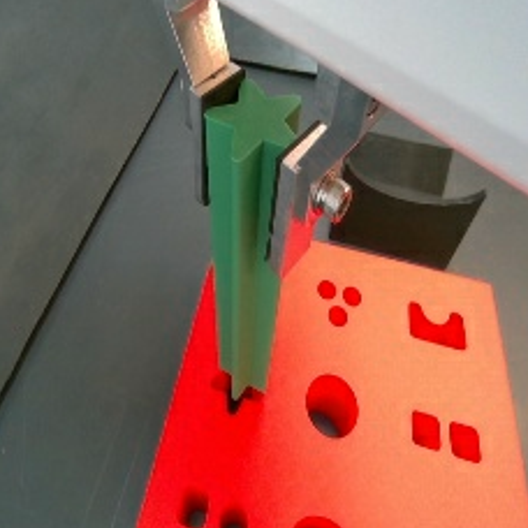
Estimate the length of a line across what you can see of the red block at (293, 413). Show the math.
Real size ≈ 23.1 cm
Endpoints: (170, 413), (512, 413)
Size in the image = 512 − 170 = 342 px
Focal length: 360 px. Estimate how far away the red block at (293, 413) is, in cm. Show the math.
Depth = focal length × real size / size in the image = 360 × 23.1 / 342 = 24.3 cm
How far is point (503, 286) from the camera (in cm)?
34.8
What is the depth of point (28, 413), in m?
0.297
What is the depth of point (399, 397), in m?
0.248
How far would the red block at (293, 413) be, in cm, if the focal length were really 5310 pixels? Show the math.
Depth = focal length × real size / size in the image = 5310 × 23.1 / 342 = 358.7 cm
